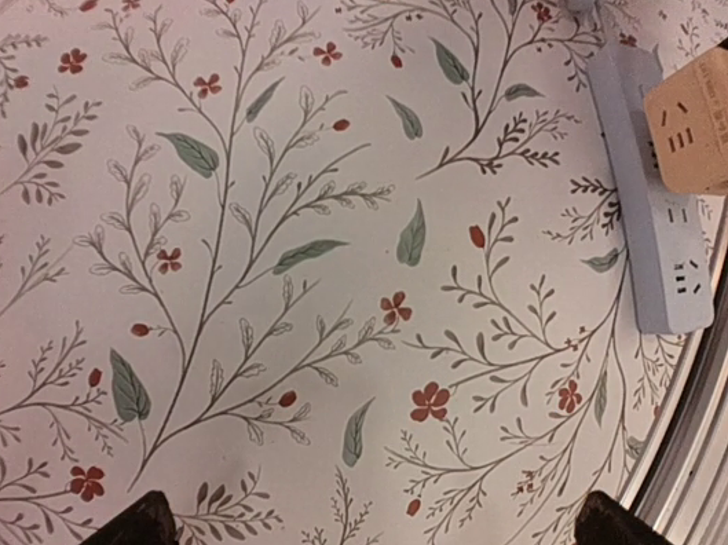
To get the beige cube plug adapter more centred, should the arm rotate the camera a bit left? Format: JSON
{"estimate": "no"}
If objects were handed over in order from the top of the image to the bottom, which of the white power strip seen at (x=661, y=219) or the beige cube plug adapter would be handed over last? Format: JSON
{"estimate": "the white power strip"}
